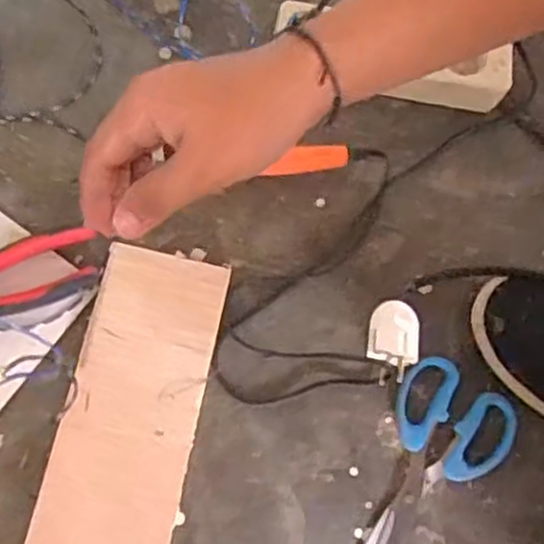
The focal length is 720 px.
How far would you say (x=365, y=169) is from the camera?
0.606 meters

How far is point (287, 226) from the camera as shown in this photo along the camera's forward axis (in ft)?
1.957

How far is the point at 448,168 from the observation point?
2.050 ft

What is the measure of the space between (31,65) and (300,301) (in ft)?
1.006

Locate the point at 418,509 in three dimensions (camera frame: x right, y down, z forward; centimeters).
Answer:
(10.1, 16.4, 55.1)

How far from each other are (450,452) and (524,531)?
0.235 feet

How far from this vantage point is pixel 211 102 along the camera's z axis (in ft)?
1.107

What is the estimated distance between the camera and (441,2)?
1.112ft

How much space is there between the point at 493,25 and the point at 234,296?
0.290m

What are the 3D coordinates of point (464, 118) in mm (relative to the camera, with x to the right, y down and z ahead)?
(166, -135, 635)

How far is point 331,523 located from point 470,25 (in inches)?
13.95

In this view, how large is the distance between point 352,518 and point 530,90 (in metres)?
0.386

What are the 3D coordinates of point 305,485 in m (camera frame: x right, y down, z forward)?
(0.022, 0.150, 0.547)

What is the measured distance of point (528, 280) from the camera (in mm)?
573

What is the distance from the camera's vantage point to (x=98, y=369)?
526mm

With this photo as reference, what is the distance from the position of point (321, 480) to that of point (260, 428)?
0.055m

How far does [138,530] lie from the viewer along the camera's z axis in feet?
1.669

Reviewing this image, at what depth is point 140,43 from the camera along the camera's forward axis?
620mm
